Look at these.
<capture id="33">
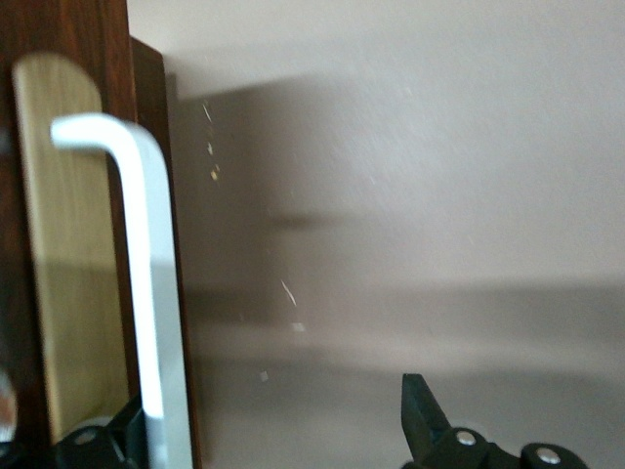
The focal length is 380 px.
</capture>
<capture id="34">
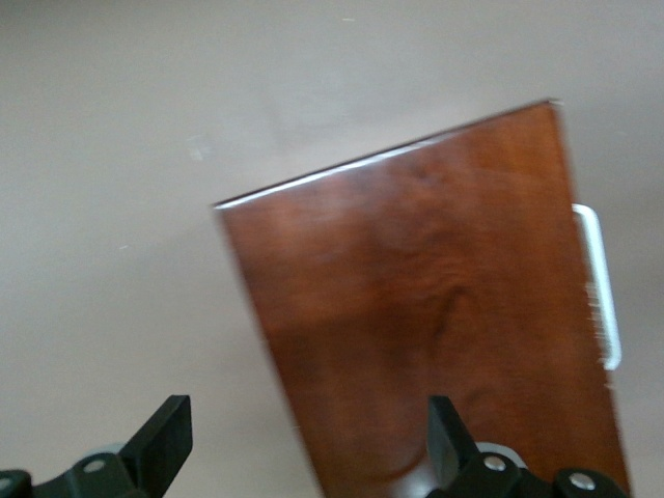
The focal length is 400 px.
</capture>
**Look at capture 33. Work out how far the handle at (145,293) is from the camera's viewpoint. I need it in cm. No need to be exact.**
12 cm.

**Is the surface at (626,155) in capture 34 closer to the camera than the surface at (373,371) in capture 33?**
No.

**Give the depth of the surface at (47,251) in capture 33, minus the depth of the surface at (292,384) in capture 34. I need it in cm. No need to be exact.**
-20 cm.

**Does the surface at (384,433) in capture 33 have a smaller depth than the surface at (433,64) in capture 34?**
Yes.

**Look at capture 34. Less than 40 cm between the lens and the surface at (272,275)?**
Yes.

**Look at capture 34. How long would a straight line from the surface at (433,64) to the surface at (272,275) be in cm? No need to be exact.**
33 cm.

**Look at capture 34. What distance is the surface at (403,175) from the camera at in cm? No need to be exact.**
29 cm.

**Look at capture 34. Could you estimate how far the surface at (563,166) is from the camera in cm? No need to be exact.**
29 cm.

